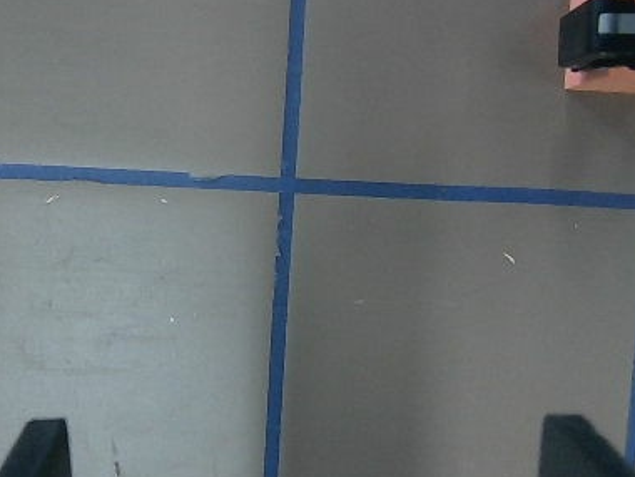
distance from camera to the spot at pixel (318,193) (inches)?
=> 20.1 inches.
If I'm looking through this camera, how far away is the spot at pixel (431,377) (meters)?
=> 0.527 meters.
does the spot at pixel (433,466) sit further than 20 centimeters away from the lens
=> Yes.
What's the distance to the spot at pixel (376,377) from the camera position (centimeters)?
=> 52.3 centimeters.
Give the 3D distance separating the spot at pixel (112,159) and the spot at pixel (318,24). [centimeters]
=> 15.9 centimeters.
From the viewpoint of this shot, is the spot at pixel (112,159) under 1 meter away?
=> Yes.
